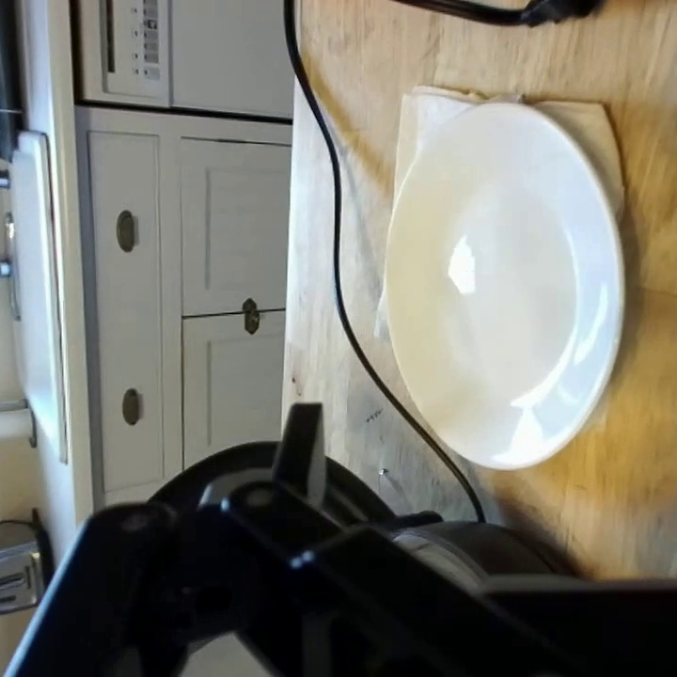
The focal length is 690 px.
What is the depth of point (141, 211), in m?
1.331
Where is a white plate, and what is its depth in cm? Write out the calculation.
Pixel: (504, 282)
Endpoints: (487, 467), (522, 103)
Size in pixels = sqrt((522 - 487)^2 + (467 - 103)^2) = 366 px
Real size: about 17.2 cm
Depth = focal length * real size / size in pixels = 690 * 17.2 / 366 = 32.4 cm
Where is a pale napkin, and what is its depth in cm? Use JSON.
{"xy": [598, 127], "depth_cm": 28.3}
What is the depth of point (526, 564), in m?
0.321
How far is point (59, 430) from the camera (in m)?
1.384
